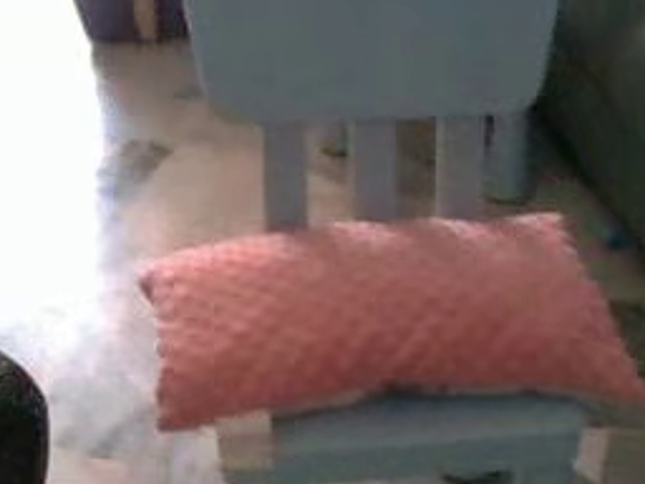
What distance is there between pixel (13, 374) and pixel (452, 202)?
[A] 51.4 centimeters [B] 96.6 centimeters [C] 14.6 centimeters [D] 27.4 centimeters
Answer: B
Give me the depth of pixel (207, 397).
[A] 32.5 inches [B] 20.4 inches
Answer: A
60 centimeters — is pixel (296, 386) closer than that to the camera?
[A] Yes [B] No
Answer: B
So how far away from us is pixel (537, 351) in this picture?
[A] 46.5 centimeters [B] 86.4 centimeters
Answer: B
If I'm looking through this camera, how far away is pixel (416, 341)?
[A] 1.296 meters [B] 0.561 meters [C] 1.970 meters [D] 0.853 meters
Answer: D
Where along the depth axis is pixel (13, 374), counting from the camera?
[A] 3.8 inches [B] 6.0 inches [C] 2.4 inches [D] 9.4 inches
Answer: A
